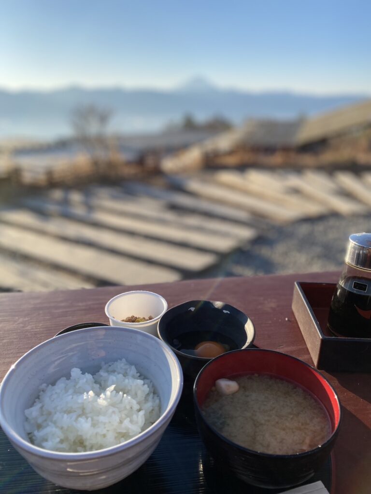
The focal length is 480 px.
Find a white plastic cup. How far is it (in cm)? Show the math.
Location: (136, 308)
Edges: (105, 308), (166, 310)
Apparent size = sqrt((166 - 105)**2 + (310 - 308)**2) = 61 px
True size ~ 6.7 cm
Distance from the camera = focal length * true size / apparent size = 480 * 6.7 / 61 = 52.7 cm
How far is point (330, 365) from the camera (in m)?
0.450
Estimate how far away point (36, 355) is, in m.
0.387
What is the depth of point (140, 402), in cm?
37.9
